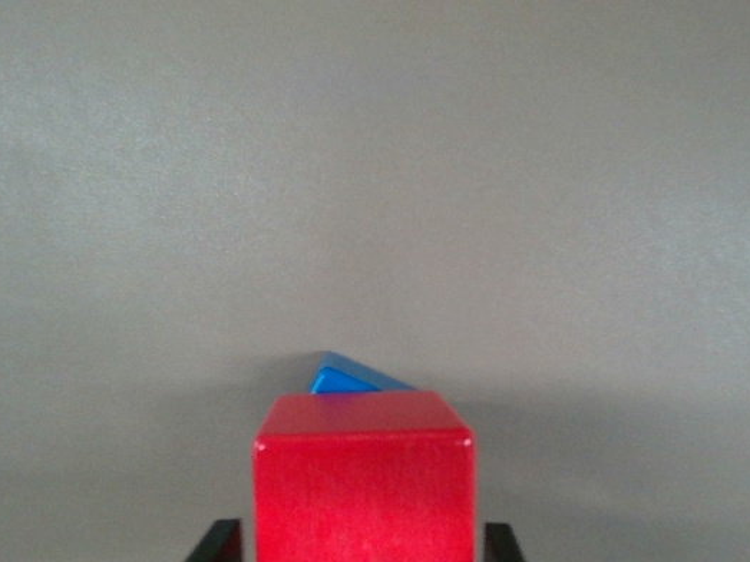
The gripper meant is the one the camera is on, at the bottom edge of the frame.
Question: what's the in-plane offset to the blue cube @ (x=346, y=379) from the tool tip's line
Answer in metres. Roughly is fine. Leave out the unit. Use signs: + is right and up.
Answer: -0.01, +0.05

Question: whats the distance to the red block @ (x=364, y=518) from the gripper fingers
Answer in metres. Roughly is fine. Leave out the unit.
Answer: 0.04

Question: What's the depth of the blue cube @ (x=346, y=379) in this frame? Answer in metres. Roughly is fine. Leave out the unit.
Answer: 0.18

